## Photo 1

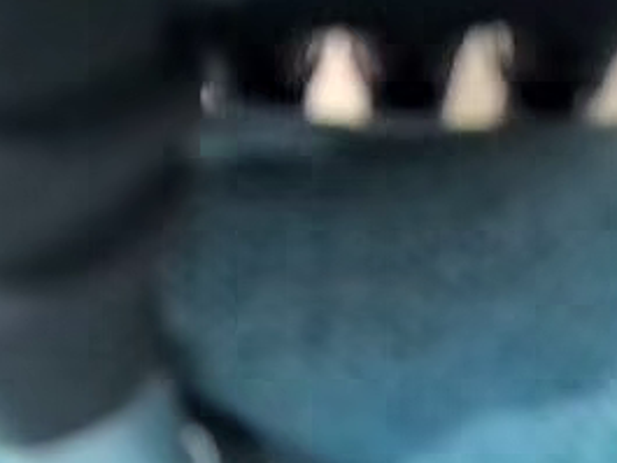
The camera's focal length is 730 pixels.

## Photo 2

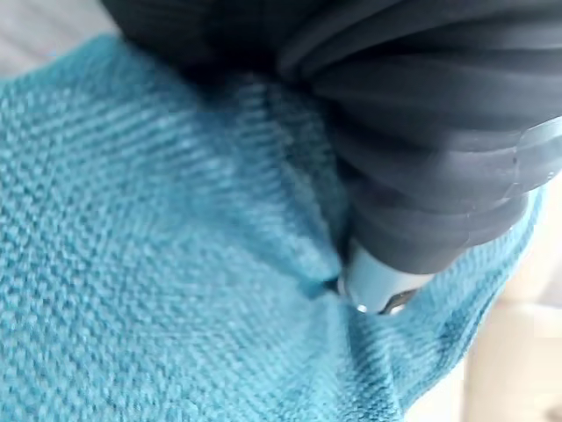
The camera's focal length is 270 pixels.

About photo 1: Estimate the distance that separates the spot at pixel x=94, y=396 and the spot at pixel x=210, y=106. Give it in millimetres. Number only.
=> 54
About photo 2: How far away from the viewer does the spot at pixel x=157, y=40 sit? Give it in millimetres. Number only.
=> 89
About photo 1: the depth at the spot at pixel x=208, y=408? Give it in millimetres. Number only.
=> 105
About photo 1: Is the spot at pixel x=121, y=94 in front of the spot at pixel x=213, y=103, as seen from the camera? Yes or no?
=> Yes.
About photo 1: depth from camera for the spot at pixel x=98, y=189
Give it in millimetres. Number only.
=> 63
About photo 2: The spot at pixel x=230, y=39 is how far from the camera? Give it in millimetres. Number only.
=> 82
